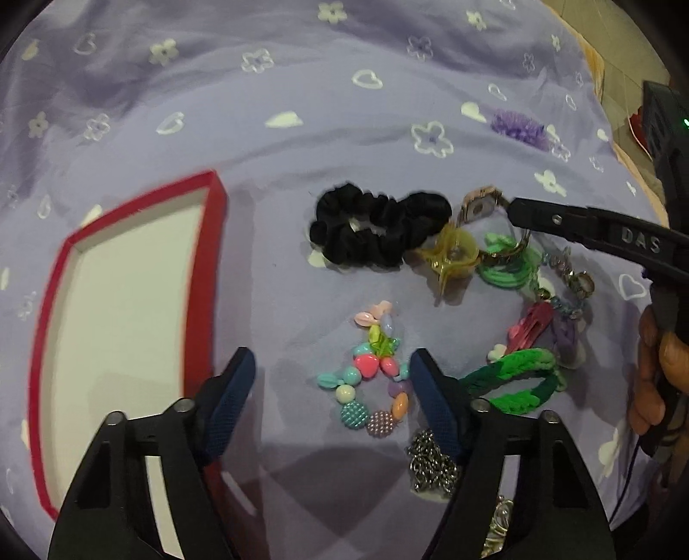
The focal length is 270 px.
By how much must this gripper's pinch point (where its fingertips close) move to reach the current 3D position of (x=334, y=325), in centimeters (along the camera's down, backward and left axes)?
(-1.2, -1.2, -0.1)

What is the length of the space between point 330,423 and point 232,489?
0.065 m

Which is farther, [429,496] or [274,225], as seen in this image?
[274,225]

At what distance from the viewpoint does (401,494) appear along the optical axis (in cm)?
9.6

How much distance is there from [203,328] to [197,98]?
29.3 centimetres

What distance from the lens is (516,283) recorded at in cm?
14.7

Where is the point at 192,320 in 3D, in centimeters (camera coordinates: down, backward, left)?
(1.9, -12.0, 7.0)

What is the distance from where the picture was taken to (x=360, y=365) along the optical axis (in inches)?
4.93

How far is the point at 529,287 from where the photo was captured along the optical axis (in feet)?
0.488

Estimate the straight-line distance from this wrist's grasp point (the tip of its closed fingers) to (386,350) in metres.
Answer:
0.027

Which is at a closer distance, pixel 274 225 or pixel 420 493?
pixel 420 493

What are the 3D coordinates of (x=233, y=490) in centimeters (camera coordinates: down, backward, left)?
(10.6, -9.8, 5.1)

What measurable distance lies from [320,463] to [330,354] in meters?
0.058

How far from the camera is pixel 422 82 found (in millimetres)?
268

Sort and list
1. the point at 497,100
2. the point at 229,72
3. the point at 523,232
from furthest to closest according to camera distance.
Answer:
the point at 497,100
the point at 229,72
the point at 523,232

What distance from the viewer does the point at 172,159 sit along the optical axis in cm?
21.0

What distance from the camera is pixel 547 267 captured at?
15.5 centimetres

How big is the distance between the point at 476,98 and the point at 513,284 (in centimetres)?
30.1

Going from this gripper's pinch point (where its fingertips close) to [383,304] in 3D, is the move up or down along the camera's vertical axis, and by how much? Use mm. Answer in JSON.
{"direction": "up", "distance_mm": 23}

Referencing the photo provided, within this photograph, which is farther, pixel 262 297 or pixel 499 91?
pixel 499 91

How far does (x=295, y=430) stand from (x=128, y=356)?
126 millimetres

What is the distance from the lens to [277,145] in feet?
0.678

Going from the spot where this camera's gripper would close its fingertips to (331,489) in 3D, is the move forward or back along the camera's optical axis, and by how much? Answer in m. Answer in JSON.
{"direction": "back", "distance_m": 0.030}

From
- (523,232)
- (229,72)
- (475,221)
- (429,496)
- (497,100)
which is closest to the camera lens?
(429,496)

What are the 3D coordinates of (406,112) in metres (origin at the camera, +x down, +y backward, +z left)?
(-0.183, -0.235, -0.080)

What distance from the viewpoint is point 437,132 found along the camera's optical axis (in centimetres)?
21.0

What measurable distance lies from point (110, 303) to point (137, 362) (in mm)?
66
